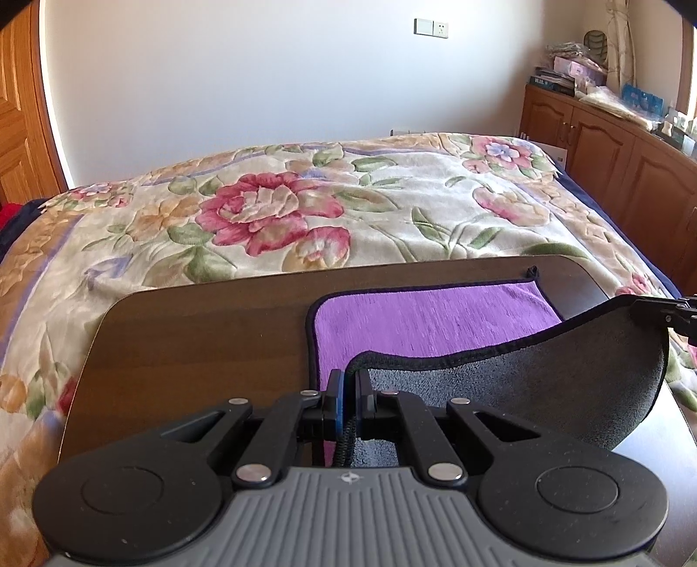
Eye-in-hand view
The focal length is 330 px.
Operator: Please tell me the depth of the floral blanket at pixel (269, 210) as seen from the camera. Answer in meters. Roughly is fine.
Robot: 0.52
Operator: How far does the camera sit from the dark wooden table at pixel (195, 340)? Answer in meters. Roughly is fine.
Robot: 0.30
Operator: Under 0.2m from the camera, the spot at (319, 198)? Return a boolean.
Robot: False
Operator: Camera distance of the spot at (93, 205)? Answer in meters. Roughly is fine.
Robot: 0.54
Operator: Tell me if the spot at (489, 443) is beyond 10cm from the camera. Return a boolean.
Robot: False
